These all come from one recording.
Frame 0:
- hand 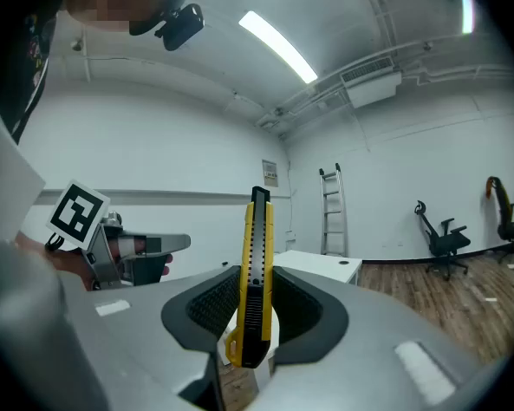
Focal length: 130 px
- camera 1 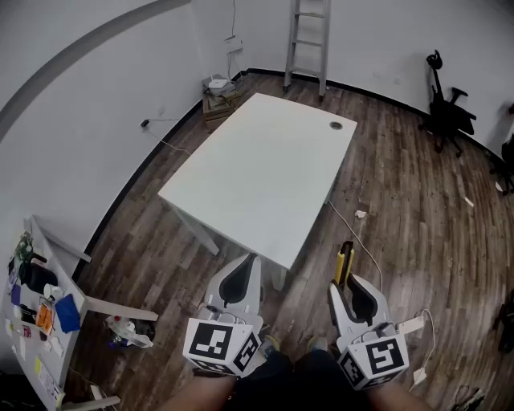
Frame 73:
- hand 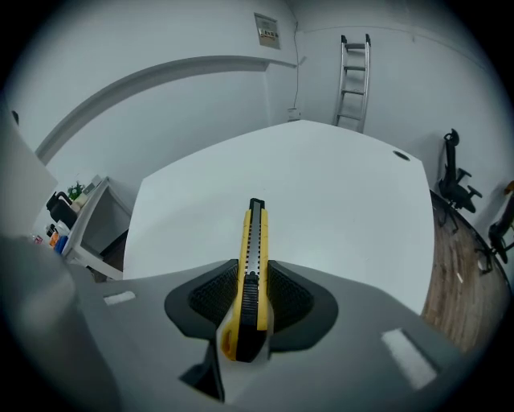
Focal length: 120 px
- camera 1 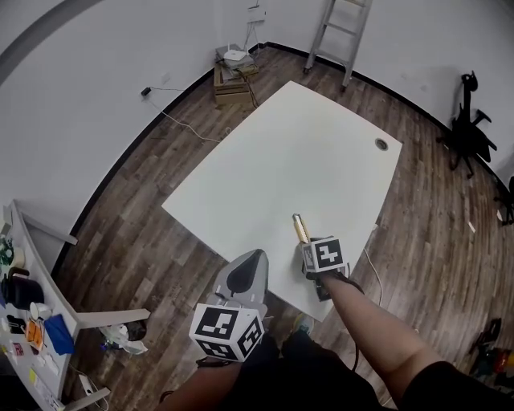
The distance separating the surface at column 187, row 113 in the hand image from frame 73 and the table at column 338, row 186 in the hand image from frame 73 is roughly 1.62 meters.
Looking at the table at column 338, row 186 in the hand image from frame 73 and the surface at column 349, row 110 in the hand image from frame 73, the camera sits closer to the table at column 338, row 186 in the hand image from frame 73.
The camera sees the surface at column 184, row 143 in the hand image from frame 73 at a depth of 1.24 meters.
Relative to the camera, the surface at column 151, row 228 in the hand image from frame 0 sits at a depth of 1.42 meters.
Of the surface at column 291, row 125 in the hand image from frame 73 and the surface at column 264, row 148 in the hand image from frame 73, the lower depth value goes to the surface at column 264, row 148 in the hand image from frame 73.
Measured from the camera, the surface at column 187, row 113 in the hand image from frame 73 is 1.08 meters away.
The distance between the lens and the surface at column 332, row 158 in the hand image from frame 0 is 2.42 meters.
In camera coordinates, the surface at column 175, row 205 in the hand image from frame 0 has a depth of 1.66 meters.
